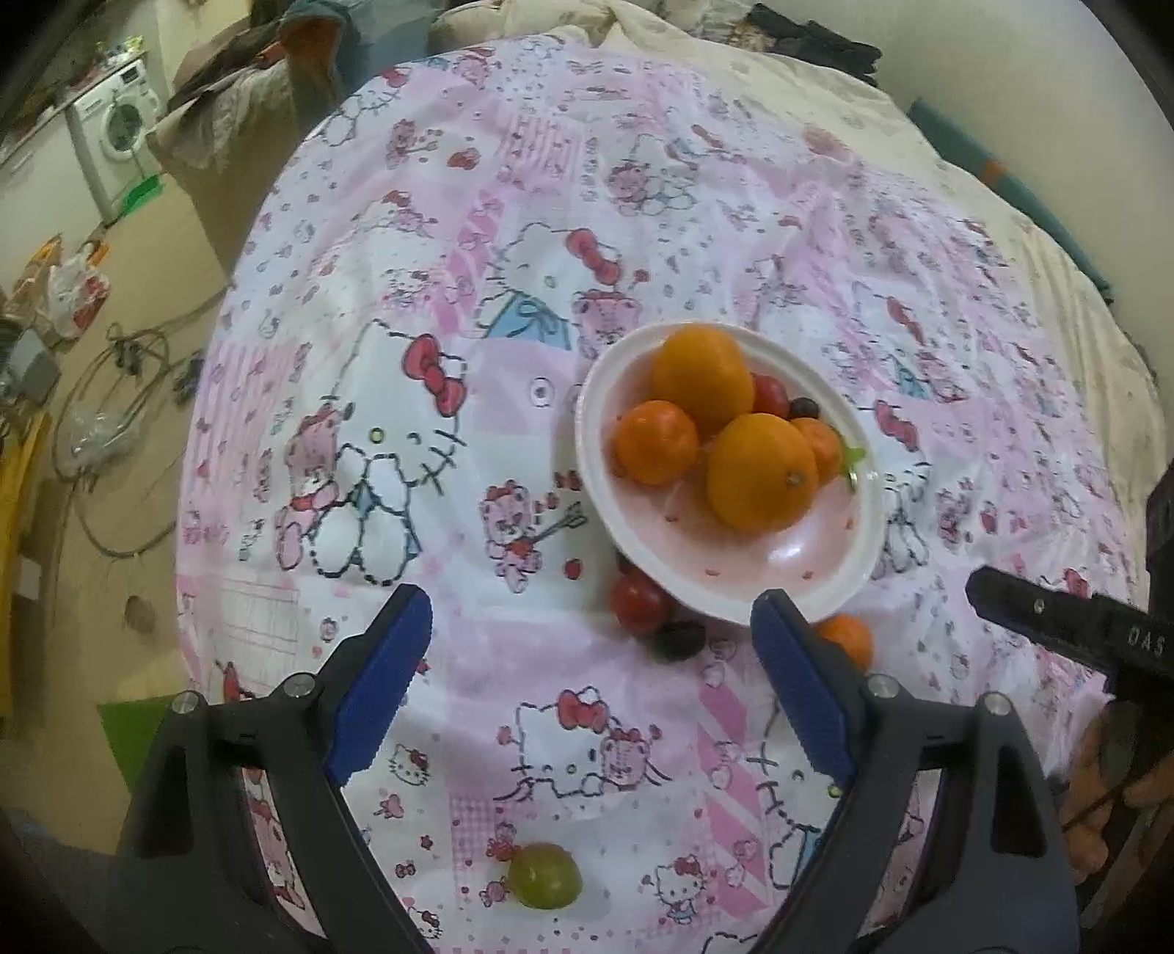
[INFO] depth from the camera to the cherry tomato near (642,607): 19.6 cm.
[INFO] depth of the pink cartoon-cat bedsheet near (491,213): 30.8 cm.
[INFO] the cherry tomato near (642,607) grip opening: 2.9 cm.
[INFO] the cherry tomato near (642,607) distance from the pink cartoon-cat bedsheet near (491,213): 30.4 cm.
